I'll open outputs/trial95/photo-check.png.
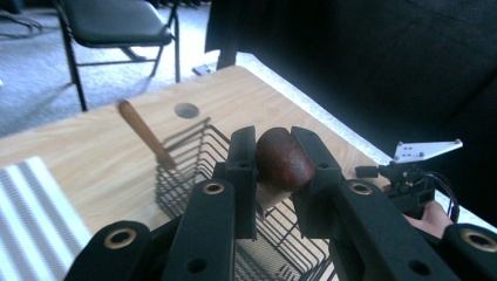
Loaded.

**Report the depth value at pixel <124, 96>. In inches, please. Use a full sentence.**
Seen from the camera, pixel <124, 96> lies at a depth of 53.9 inches.

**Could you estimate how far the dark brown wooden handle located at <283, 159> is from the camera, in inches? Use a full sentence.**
From the look of it, the dark brown wooden handle located at <283, 159> is 3.2 inches from the camera.

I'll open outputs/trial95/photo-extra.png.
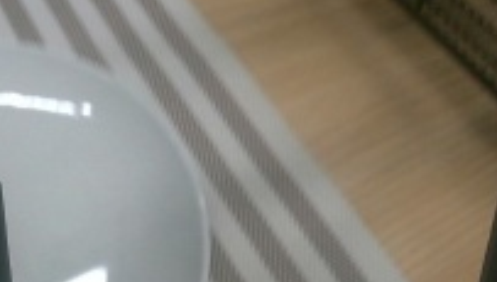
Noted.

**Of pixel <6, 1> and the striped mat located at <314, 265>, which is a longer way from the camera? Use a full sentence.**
Checking pixel <6, 1> against the striped mat located at <314, 265>, the farther from the camera turns out to be pixel <6, 1>.

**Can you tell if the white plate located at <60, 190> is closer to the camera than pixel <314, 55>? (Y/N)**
Y.

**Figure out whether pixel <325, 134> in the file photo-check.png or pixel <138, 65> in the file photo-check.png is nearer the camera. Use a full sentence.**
Of pixel <138, 65> in the file photo-check.png and pixel <325, 134> in the file photo-check.png, the camera is closer to pixel <325, 134> in the file photo-check.png.

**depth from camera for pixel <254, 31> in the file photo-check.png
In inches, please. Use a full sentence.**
From where the picture was taken, pixel <254, 31> in the file photo-check.png is about 63.3 inches away.

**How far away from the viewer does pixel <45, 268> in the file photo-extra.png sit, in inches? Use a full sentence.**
Pixel <45, 268> in the file photo-extra.png has a depth from the camera of 7.9 inches.

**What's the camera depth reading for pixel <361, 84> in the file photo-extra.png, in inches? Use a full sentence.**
From the look of it, pixel <361, 84> in the file photo-extra.png is 11.2 inches from the camera.

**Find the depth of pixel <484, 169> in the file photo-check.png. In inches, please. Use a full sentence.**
From where the picture was taken, pixel <484, 169> in the file photo-check.png is about 42.6 inches away.

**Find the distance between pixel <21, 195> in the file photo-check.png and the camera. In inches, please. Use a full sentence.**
Pixel <21, 195> in the file photo-check.png appears at a camera distance of 12.8 inches.

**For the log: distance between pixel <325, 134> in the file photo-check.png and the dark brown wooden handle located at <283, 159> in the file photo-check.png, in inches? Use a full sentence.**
The segment joining pixel <325, 134> in the file photo-check.png and the dark brown wooden handle located at <283, 159> in the file photo-check.png has a length of 21.0 inches.

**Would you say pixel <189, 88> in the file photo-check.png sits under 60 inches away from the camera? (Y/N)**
Y.

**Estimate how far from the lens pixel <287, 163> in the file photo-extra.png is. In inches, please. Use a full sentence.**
Relative to the camera, pixel <287, 163> in the file photo-extra.png sits at a depth of 9.8 inches.

